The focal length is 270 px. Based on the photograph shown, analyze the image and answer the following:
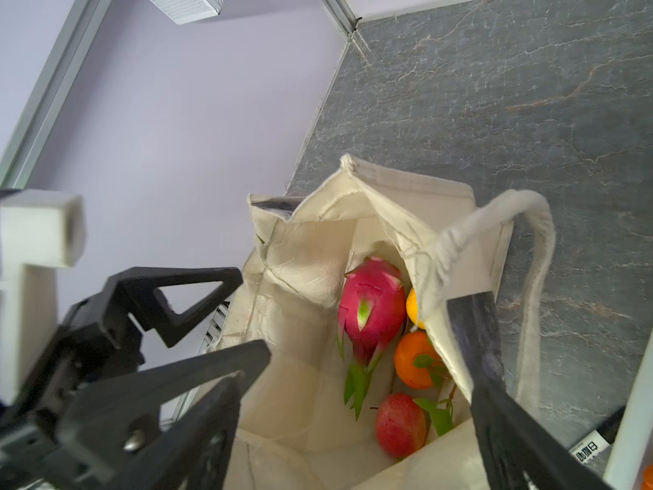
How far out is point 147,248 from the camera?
546 millimetres

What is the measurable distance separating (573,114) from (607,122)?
0.038m

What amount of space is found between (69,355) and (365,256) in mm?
287

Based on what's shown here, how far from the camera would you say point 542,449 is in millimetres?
58

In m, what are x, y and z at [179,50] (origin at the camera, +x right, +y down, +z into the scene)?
(-0.250, -0.314, 0.492)

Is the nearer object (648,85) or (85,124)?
(648,85)

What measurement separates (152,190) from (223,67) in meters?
0.253

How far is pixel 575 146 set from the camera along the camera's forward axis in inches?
12.08

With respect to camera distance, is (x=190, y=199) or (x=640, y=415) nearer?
(x=640, y=415)

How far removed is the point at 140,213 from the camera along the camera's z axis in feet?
1.718

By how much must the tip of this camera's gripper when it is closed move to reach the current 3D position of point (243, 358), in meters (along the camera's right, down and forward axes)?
(-0.054, 0.011, 0.063)

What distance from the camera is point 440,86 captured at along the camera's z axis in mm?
451

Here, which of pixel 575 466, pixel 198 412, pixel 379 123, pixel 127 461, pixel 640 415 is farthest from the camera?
pixel 379 123

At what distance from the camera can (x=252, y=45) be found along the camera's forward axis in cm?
56.3

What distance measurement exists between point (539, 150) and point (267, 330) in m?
0.416

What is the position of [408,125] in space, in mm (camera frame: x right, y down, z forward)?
(151, -202, 476)

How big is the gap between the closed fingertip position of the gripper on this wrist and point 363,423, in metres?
0.322

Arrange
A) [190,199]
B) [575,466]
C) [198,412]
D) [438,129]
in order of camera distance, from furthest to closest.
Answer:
[190,199] > [438,129] > [198,412] > [575,466]

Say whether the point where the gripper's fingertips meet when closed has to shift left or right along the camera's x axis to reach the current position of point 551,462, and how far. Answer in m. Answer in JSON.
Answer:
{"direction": "right", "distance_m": 0.038}

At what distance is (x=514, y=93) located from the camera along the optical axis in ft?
1.207

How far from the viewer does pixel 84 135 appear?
45.0 centimetres

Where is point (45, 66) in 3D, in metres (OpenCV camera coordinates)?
(-0.369, -0.223, 0.399)

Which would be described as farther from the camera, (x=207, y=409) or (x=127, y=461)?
(x=127, y=461)

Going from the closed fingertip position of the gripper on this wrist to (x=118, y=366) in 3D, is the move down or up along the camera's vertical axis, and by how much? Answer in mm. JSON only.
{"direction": "down", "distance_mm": 21}

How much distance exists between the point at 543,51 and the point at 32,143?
71.9 cm

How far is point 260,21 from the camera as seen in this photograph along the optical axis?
562 millimetres

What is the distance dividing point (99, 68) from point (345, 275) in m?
0.466
